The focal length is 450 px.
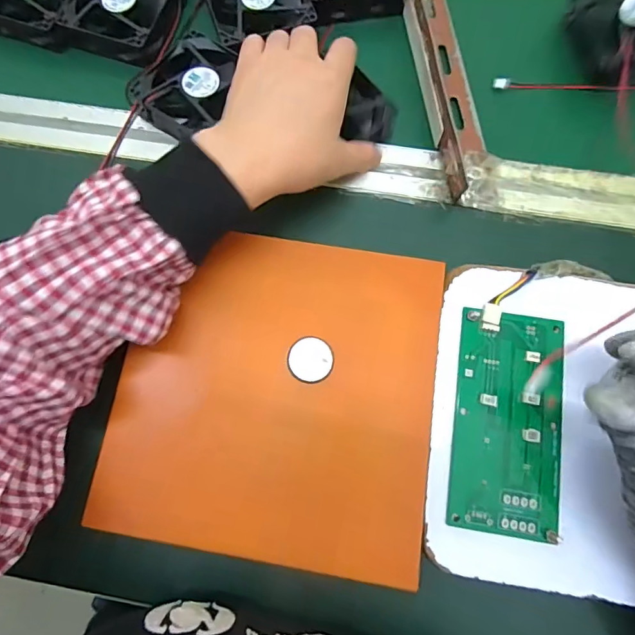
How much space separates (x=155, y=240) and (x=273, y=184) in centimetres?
7.8

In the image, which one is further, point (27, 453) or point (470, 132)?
point (470, 132)

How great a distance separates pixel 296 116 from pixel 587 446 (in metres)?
0.267

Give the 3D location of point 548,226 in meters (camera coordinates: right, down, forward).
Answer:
(0.167, -0.067, 0.335)

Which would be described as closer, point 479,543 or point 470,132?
point 479,543

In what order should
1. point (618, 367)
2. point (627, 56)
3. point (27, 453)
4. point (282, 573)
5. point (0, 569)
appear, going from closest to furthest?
point (0, 569) → point (27, 453) → point (618, 367) → point (282, 573) → point (627, 56)

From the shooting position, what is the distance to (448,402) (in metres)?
0.297

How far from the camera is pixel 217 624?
235 millimetres

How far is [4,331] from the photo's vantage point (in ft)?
0.683

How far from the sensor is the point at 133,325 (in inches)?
9.71

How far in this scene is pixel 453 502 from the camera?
0.286 metres

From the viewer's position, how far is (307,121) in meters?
0.268

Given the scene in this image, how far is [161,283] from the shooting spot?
26.3cm

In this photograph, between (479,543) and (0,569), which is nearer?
(0,569)

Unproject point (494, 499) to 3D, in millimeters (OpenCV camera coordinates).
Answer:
(106, 109, 285)

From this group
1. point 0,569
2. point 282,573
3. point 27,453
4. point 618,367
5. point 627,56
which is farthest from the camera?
point 627,56

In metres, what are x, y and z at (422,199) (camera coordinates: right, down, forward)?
(0.078, -0.089, 0.339)

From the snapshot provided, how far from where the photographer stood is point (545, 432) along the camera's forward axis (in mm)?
293

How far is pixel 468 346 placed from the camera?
0.303m

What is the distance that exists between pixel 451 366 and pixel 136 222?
212 millimetres

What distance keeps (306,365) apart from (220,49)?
25.8 cm

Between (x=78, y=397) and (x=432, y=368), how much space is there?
213 millimetres

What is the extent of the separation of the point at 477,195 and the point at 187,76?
0.783 ft
